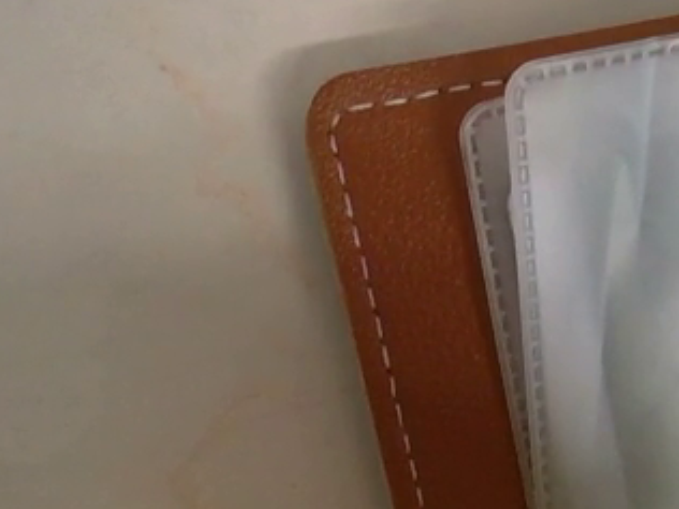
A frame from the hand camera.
* **pixel (523, 391) depth (from camera):** 78 millimeters
* **pixel (407, 5) depth (from camera):** 80 millimeters
* **pixel (175, 175) depth (from camera):** 79 millimeters
* **pixel (413, 220) depth (from camera):** 77 millimeters
* **pixel (443, 475) depth (from camera):** 79 millimeters
* **pixel (443, 16) depth (from camera):** 81 millimeters
